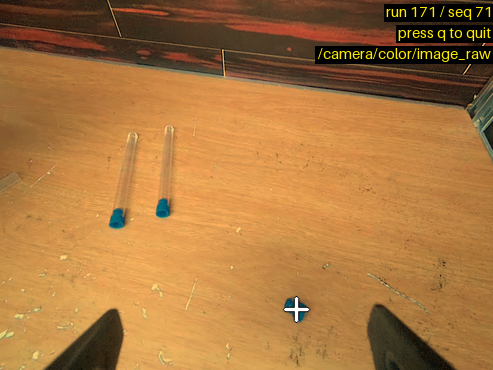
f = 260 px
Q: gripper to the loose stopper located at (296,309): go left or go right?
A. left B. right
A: B
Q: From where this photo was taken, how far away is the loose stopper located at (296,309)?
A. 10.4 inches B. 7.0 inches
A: A
